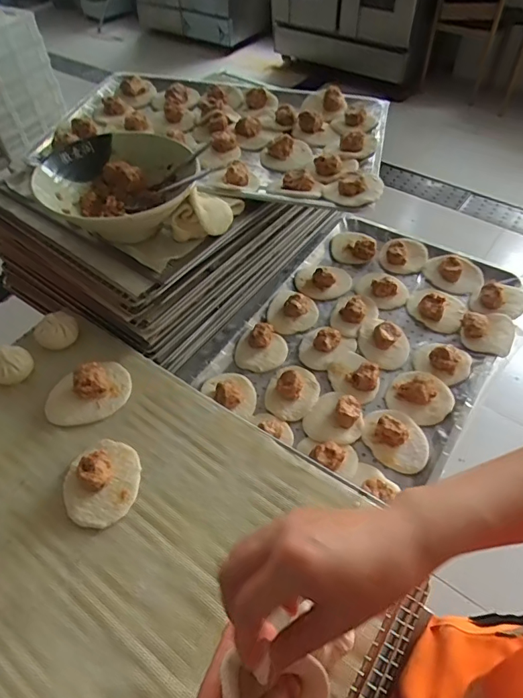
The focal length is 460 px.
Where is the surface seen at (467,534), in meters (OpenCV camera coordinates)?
(0.124, 0.111, 0.276)

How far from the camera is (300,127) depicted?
800 mm

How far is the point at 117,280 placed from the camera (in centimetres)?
60.8

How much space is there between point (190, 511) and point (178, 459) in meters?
0.063

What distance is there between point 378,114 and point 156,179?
1.424 feet

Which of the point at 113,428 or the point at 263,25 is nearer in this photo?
the point at 113,428

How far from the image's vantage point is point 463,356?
74.3 cm

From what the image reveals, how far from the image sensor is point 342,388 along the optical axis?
0.727 metres

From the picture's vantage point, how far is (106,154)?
2.187 ft

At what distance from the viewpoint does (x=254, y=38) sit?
2.473 m

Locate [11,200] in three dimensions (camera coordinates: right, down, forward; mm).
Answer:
(-375, -223, 690)

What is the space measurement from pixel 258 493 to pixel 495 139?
2.312 m

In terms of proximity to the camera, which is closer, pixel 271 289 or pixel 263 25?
pixel 271 289

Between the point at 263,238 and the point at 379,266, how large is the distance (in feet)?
0.834

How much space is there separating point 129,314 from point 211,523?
28.9 cm

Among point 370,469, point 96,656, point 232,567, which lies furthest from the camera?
point 370,469

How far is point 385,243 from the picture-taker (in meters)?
0.910

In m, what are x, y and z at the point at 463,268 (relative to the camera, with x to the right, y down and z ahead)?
(0.373, -0.149, 0.849)

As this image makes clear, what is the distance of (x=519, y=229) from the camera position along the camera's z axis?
2119 mm

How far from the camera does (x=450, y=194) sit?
214.7 centimetres

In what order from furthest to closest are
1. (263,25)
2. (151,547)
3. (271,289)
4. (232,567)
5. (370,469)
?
(263,25), (271,289), (370,469), (151,547), (232,567)

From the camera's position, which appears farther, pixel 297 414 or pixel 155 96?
pixel 155 96

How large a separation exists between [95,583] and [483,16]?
2391mm
